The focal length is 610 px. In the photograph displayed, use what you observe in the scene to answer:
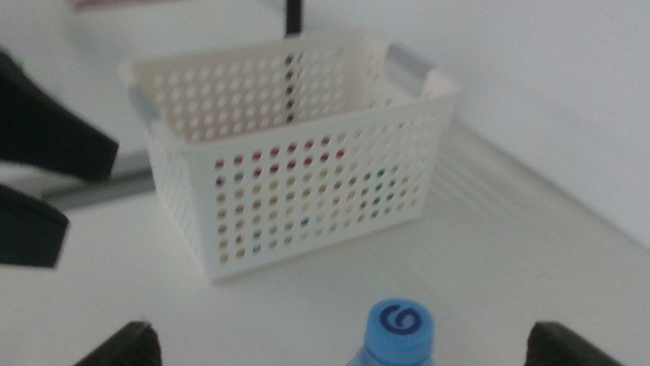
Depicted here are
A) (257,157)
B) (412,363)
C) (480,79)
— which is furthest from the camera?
(480,79)

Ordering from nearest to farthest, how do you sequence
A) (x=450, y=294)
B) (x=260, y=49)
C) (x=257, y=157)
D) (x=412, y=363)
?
(x=412, y=363)
(x=257, y=157)
(x=450, y=294)
(x=260, y=49)

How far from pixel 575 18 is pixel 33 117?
0.54 m

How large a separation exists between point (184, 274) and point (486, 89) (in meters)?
0.43

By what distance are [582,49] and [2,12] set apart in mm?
966

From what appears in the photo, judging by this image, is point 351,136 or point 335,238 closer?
point 351,136

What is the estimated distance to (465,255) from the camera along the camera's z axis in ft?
2.00

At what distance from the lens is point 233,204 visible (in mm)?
491

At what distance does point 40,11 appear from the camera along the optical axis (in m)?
1.10

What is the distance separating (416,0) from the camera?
2.778 ft

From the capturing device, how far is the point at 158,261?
1.960 feet

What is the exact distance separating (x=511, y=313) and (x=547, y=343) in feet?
1.50

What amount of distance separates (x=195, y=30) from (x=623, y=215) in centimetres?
71.2

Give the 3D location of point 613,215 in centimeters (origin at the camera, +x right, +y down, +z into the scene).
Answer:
(30.3, 3.4, 65.3)

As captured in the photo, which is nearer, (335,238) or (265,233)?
(265,233)

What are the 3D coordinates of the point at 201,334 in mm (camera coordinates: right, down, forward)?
(-104, 127, 514)

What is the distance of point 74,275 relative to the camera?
1.883ft

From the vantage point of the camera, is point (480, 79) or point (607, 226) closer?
point (607, 226)

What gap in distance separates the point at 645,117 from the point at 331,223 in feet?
1.03

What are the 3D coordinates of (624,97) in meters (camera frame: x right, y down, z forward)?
(0.290, -0.083, 0.605)

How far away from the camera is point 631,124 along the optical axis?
1.992 feet

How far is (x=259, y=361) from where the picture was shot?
0.49m

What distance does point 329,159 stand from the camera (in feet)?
1.70
